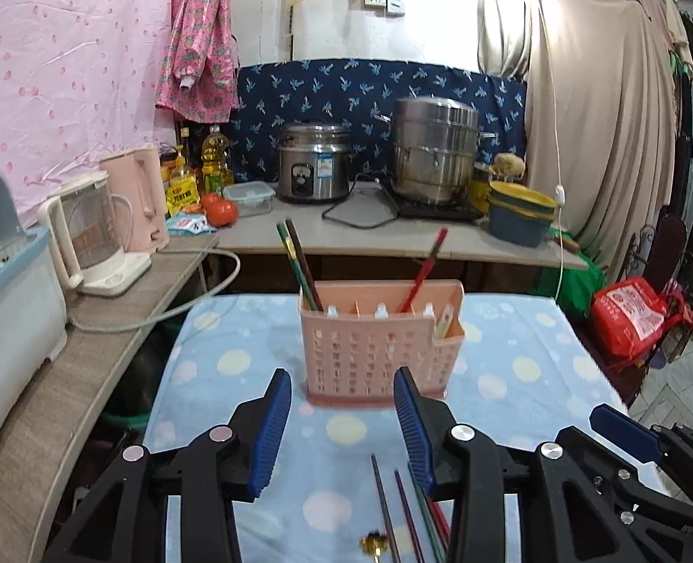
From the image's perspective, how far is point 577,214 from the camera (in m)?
1.05

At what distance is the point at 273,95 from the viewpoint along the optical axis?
1.02 metres

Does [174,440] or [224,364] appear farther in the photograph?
[224,364]

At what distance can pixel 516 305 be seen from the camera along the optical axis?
570mm

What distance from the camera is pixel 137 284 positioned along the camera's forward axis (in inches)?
19.13

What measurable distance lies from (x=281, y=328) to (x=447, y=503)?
0.36 metres

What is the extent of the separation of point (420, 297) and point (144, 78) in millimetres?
1138

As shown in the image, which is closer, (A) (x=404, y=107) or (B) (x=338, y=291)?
(B) (x=338, y=291)

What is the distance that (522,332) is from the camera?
0.49m

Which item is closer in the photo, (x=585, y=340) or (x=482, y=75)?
(x=585, y=340)

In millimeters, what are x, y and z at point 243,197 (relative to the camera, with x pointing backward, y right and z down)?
(-836, -299, -247)

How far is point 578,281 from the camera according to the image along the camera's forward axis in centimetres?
84.5

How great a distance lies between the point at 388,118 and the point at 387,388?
0.94 m

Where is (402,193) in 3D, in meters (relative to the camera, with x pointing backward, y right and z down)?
(-0.915, 0.174, -0.274)

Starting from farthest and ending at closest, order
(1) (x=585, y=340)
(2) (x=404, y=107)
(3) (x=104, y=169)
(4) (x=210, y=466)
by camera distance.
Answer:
(1) (x=585, y=340) → (2) (x=404, y=107) → (3) (x=104, y=169) → (4) (x=210, y=466)

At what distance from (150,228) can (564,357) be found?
87.2cm

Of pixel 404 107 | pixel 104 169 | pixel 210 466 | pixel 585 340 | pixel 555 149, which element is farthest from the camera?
pixel 555 149

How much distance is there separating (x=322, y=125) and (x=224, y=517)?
38.35 inches

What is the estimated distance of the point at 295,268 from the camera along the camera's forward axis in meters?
0.32

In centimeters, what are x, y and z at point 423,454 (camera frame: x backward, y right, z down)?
(-7.2, 2.1, 4.7)

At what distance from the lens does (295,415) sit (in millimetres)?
352

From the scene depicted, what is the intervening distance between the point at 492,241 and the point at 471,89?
685 millimetres

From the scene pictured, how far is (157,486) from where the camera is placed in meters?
0.06
